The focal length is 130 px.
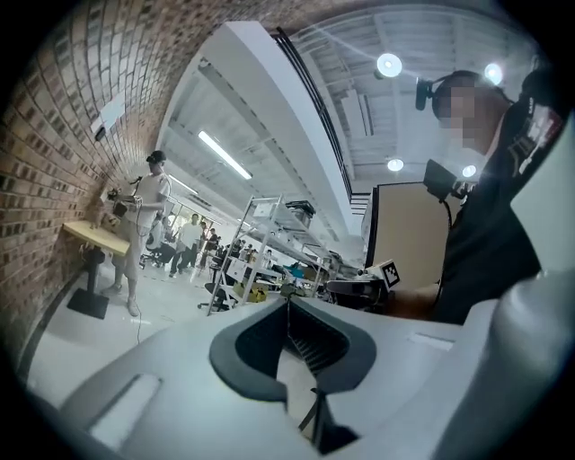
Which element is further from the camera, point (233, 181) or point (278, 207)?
point (233, 181)

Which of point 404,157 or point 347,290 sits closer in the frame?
point 347,290

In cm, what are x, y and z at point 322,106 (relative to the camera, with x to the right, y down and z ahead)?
(65.8, -229.4, 195.9)

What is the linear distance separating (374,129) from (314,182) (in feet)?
10.633

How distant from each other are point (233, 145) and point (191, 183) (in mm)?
2638

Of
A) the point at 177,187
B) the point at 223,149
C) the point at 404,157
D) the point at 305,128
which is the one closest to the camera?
the point at 305,128

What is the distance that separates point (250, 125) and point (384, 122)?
374.1 centimetres

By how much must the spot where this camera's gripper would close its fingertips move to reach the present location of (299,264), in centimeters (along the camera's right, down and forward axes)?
(27.2, 71.0, 276.4)

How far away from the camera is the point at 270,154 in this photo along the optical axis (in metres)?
2.276

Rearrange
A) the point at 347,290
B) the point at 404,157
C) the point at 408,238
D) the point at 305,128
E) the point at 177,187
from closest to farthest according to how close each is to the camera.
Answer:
the point at 347,290, the point at 408,238, the point at 305,128, the point at 404,157, the point at 177,187

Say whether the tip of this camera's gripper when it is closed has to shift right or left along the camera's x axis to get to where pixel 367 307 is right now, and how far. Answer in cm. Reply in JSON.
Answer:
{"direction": "right", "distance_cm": 18.0}

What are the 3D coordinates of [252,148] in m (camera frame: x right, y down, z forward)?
(-0.626, -1.503, 2.256)

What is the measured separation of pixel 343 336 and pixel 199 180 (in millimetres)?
4812

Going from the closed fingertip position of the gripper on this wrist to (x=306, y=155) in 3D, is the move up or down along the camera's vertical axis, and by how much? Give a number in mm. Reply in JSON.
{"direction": "up", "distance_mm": 1010}

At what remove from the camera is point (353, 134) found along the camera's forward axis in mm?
3501

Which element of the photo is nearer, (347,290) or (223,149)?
(347,290)

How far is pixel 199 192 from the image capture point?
164.27 inches

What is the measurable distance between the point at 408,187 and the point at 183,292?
11.020ft

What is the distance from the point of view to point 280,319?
88 mm

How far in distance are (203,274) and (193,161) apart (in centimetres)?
326.8

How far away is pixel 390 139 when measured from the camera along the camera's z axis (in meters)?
3.039

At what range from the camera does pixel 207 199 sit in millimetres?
4384

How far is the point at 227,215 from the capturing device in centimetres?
484.0

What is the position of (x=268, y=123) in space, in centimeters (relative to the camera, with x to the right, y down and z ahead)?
(-20.9, -120.0, 129.3)

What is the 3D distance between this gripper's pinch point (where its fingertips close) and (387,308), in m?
0.280

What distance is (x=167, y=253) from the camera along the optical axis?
9.469 ft

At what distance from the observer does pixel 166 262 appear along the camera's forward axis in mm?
2860
